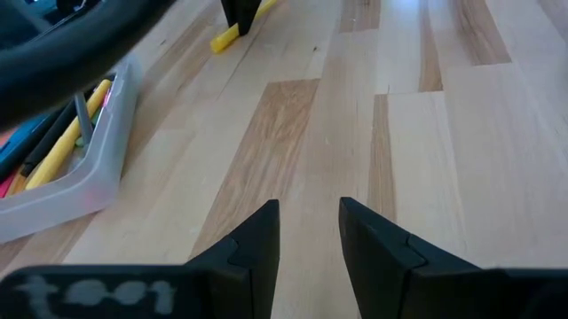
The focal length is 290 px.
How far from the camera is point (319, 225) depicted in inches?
5.85

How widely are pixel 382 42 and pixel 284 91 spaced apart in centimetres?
9.8

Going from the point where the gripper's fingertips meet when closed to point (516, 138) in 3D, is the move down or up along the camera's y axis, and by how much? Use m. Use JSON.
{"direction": "up", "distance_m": 0.032}

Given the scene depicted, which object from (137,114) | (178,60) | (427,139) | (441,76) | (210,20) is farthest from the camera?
(210,20)

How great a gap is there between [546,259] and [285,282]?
0.107 meters

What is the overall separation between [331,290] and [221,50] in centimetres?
28.5

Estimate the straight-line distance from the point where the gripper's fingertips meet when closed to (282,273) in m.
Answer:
0.045

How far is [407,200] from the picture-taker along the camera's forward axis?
145mm

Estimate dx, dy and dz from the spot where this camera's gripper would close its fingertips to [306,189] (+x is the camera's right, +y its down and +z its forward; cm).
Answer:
(0.2, -0.4, 5.6)

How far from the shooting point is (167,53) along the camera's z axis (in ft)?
1.176

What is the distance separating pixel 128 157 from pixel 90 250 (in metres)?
0.081

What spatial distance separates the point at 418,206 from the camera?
0.141m

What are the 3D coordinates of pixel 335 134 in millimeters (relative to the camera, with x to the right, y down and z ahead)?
(33, -19, 189)

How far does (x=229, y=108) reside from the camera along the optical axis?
0.241m

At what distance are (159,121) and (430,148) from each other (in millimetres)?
218

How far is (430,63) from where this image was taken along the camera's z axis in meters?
0.213

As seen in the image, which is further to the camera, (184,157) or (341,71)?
(341,71)

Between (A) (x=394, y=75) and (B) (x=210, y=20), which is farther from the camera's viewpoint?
(B) (x=210, y=20)

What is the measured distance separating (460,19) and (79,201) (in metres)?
0.320

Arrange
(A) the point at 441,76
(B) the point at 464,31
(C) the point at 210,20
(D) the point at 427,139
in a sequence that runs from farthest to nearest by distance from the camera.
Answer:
(C) the point at 210,20
(B) the point at 464,31
(A) the point at 441,76
(D) the point at 427,139

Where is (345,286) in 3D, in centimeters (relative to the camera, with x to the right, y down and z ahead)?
(2.6, 5.4, 12.6)

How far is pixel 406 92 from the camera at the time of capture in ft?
0.650

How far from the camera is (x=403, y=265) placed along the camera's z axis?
0.061 meters

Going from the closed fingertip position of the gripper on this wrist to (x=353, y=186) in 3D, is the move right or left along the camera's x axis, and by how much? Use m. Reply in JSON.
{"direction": "right", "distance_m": 0.027}

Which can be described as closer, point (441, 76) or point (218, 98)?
point (441, 76)

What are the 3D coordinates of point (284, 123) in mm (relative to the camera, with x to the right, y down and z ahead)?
(-1, -28, 209)

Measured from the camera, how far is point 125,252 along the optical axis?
169 millimetres
